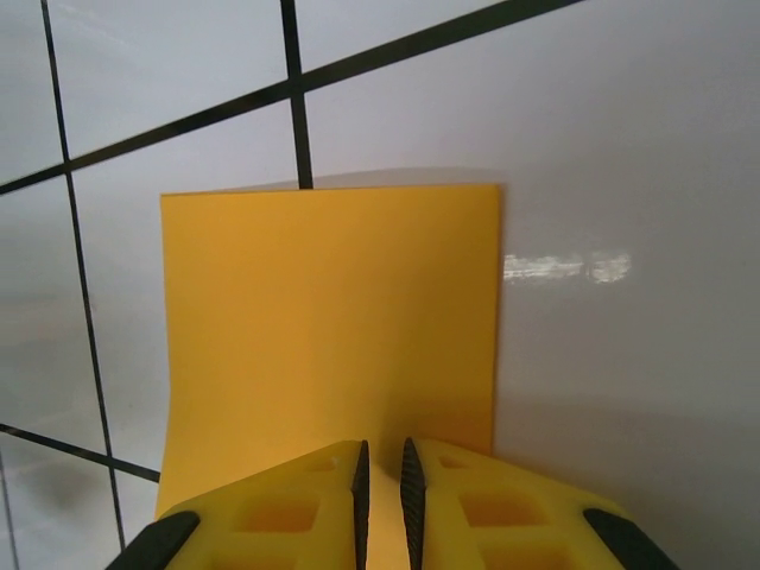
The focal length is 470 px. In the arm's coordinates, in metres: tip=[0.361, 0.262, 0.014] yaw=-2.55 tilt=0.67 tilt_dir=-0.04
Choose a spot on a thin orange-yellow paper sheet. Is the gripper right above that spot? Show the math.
Thin orange-yellow paper sheet: at (330, 314)
Spot straight below the gripper: (396, 458)
Gap right in the picture ≈ -0.016 m
Gap up in the picture ≈ 0.029 m
Picture right, in the arm's axes = (cos(yaw), sin(yaw)) = (cos(-2.55), sin(-2.55)) = (-0.830, -0.558)
Picture up, in the arm's axes = (-sin(yaw), cos(yaw)) = (0.558, -0.830)
Move = gap right · picture right + gap up · picture up = -0.016 · (-0.830, -0.558) + 0.029 · (0.558, -0.830) = (0.029, -0.015) m
Target = tip + move = (0.361, 0.262) + (0.029, -0.015) = (0.390, 0.247) m
Length of the move = √(0.029² + (-0.015)²) = 0.033 m
Lined up (within 0.02 m)? 0.033 ≥ 0.02, so no
